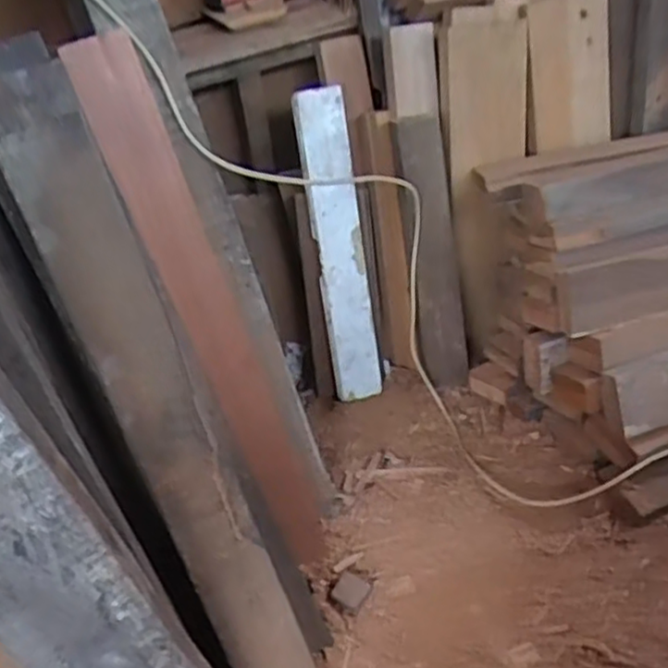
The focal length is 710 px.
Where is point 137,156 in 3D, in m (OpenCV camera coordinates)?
(-0.292, -0.263, 1.052)

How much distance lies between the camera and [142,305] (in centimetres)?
91.3

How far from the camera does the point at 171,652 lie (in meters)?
0.876

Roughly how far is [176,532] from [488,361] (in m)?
0.833

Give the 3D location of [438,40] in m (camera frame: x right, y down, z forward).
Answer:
(0.187, -0.527, 1.272)

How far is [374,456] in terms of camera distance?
151.7cm

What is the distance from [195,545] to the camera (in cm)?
100.2

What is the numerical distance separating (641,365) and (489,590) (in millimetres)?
511

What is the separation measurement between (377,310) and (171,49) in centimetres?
77.9

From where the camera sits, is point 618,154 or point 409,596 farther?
point 618,154

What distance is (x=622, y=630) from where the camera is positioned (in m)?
1.234

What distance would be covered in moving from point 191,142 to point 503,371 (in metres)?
0.823

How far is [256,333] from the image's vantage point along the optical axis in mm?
1231

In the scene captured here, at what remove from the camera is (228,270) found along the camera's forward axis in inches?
46.72

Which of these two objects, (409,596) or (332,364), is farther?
(332,364)

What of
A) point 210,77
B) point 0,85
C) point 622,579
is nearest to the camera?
point 0,85

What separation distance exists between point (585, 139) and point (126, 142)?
3.496ft

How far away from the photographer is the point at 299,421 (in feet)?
4.388

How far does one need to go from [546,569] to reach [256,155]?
100.1cm

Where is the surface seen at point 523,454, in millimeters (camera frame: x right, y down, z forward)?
(398, 254, 1492)

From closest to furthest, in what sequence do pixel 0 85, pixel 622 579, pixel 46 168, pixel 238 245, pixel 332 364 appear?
pixel 46 168 → pixel 0 85 → pixel 238 245 → pixel 622 579 → pixel 332 364

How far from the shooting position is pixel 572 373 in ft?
4.684

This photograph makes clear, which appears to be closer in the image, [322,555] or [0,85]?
[0,85]
